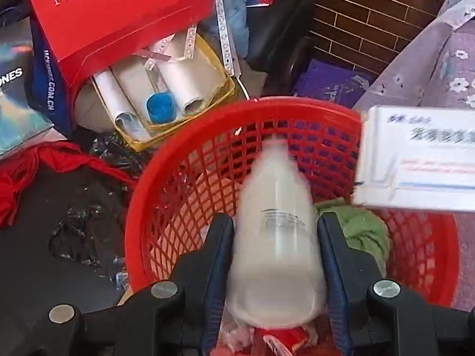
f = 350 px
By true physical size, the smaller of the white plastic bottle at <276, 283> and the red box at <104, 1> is the white plastic bottle.
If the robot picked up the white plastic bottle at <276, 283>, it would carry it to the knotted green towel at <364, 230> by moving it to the right in the frame.
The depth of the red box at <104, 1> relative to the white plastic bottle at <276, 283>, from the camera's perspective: farther.
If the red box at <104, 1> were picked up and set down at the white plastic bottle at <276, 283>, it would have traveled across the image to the right.
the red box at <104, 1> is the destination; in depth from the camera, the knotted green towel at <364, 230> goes farther
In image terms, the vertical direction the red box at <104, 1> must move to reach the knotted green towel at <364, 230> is down.
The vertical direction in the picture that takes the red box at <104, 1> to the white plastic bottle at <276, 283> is down.
